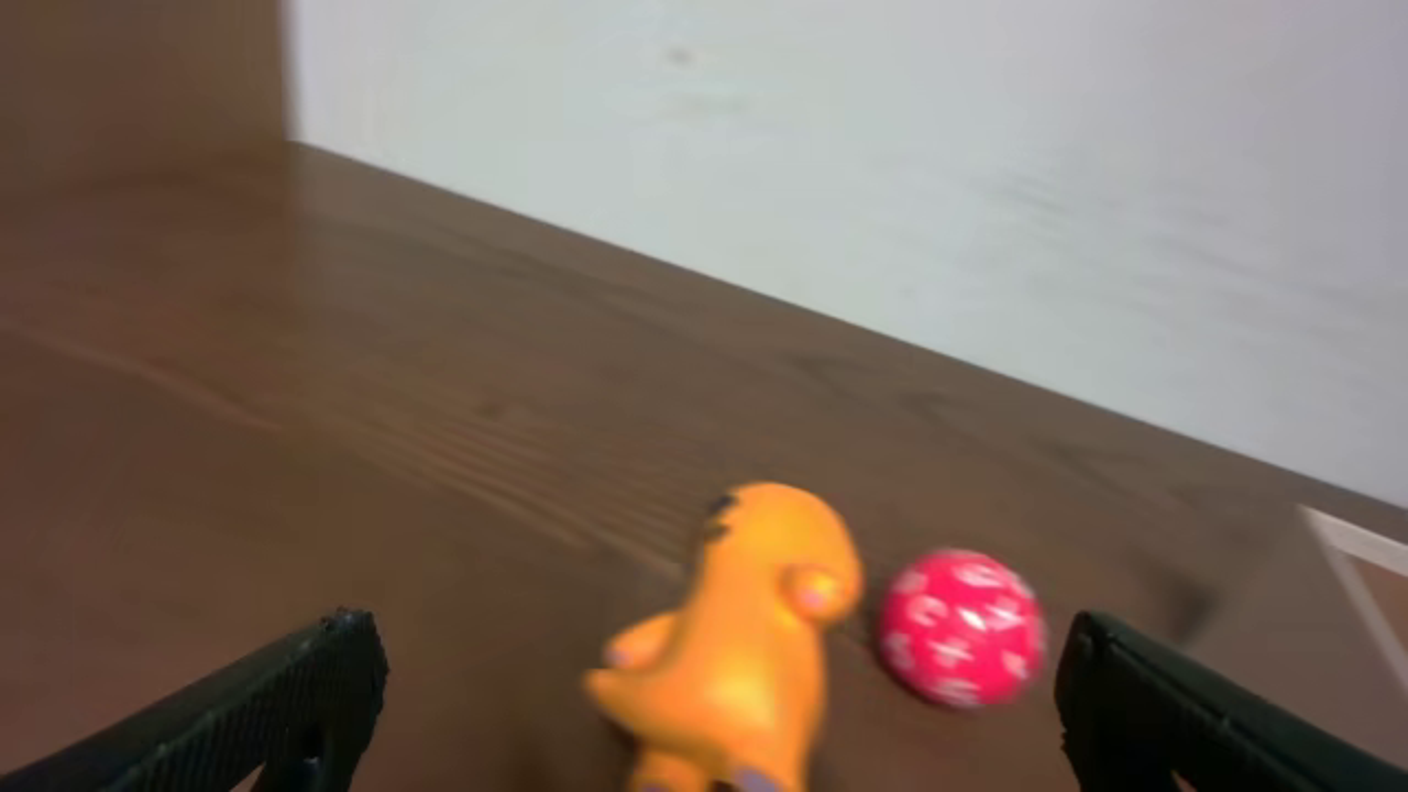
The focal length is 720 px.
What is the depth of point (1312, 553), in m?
0.299
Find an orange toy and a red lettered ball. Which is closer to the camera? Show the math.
Orange toy: pixel (711, 685), depth ≈ 21.9 cm
Red lettered ball: pixel (960, 623), depth ≈ 28.3 cm
Comparison: 21.9 < 28.3
Answer: orange toy
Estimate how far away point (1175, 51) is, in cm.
46.7
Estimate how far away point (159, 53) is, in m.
0.524
